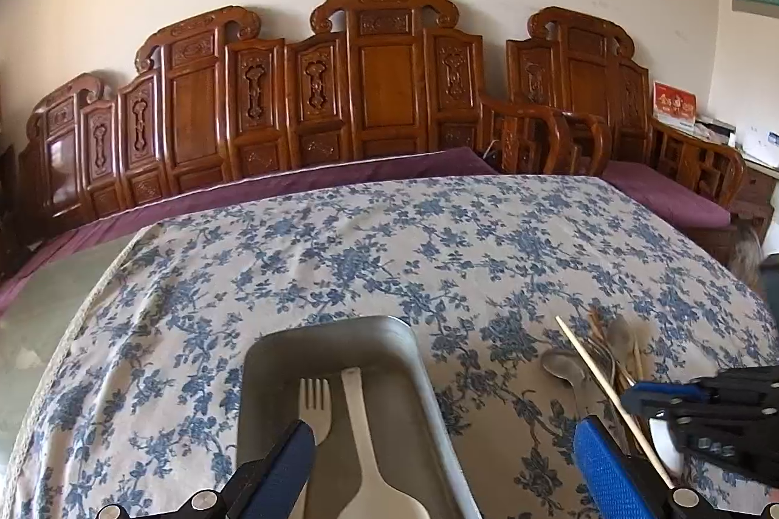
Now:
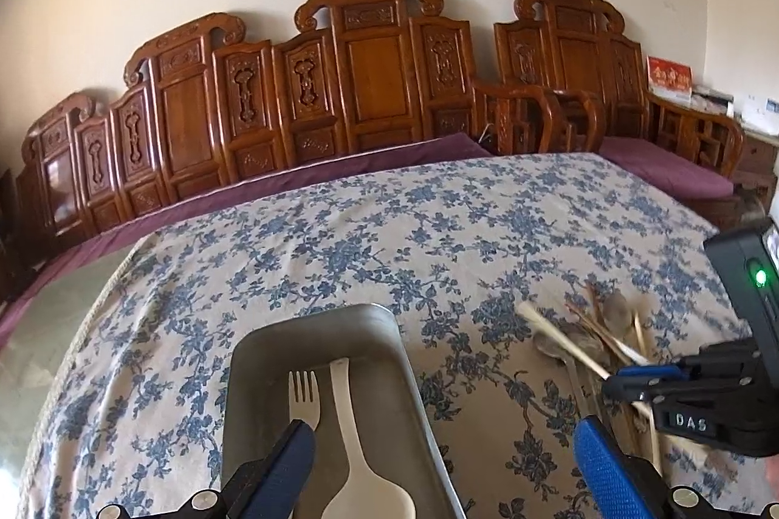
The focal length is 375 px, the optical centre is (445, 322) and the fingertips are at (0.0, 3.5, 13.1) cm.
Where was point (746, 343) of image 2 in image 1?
[762, 373]
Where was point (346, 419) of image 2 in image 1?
[359, 428]
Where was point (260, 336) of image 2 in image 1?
[271, 341]
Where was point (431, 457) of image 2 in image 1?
[443, 470]
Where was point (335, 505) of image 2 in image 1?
[348, 513]
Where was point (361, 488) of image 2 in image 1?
[374, 498]
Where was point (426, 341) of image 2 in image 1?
[436, 355]
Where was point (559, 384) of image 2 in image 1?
[565, 404]
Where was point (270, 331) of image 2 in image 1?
[281, 337]
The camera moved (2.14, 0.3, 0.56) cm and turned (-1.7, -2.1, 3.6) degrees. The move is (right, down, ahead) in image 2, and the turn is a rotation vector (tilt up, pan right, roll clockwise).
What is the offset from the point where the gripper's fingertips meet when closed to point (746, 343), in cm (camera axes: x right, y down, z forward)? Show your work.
Match in image 1: (762, 373)
Lens distortion: too large to triangulate
Estimated depth: about 19.5 cm
Right of the camera: about 20.7 cm
Down from the camera: about 1.4 cm
Offset = (right, down, depth) - fingertips = (20.7, 1.4, 19.5) - (0.0, 3.5, 13.1) = (20.7, -2.1, 6.4) cm
Would the fingertips close on that exact spot? no
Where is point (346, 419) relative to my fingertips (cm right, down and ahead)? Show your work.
Match in image 1: (359, 428)
Lens distortion: small
Corrected for the turn = (359, 428) rotated by (1.7, 2.1, -3.6) degrees = (380, 420)
Disparity in x = 380 - 346 = 34 px
Pixels from centre = 380 - 445 = -65 px
Depth = (focal length * move right - pixels from centre * move ahead) / disparity = (375 * 2.14 - (-65) * 0.56) / 34 = (802.5 - (-36.4)) / 34 = 838.9 / 34 = 24.7 cm
Right of the camera: about -6.9 cm
Down from the camera: about 6.7 cm
Offset = (right, down, depth) - fingertips = (-6.9, 6.7, 24.7) - (0.0, 3.5, 13.1) = (-6.9, 3.2, 11.6) cm
Would the fingertips close on that exact spot? no
